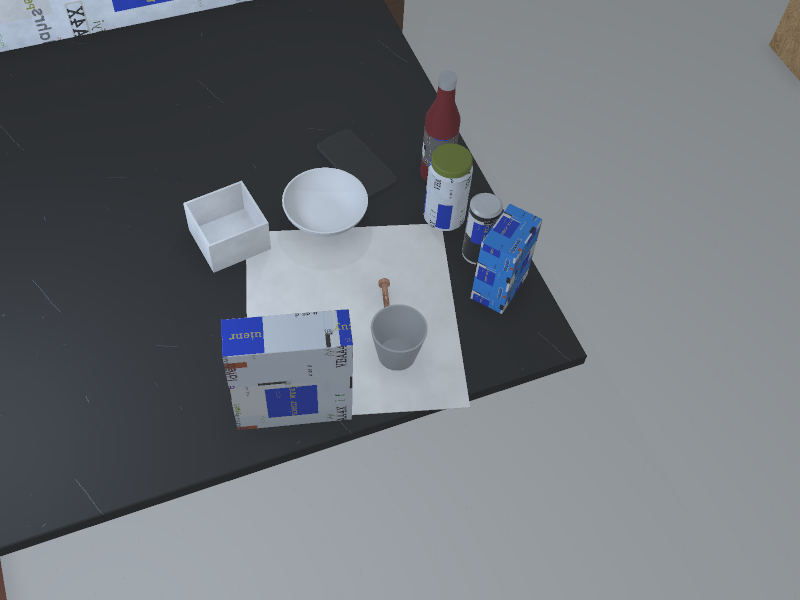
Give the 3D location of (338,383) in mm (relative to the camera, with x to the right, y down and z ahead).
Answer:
(-87, 118, 1337)

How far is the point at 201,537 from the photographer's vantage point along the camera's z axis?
6.824 feet

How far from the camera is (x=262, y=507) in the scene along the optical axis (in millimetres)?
2125

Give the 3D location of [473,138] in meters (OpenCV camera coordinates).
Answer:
(0.218, -0.479, 2.797)

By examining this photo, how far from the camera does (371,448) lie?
222.0 cm

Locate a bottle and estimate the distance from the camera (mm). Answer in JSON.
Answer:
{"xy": [441, 120], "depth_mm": 1586}

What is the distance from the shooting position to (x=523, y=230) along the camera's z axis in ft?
4.805

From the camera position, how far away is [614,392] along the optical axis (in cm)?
233.7

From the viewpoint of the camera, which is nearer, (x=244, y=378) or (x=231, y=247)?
(x=244, y=378)

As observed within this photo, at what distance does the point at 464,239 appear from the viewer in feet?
5.212

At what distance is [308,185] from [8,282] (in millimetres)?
525

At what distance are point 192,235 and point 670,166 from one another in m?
1.657

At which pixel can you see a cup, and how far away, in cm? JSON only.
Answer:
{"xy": [398, 335], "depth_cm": 151.2}

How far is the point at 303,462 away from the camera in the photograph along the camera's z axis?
2191 millimetres

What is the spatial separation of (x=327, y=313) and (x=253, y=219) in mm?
403

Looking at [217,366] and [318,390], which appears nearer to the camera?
[318,390]

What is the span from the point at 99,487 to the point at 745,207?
2026 mm

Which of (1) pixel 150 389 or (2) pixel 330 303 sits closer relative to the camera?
(1) pixel 150 389

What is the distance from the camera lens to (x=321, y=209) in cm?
165.8
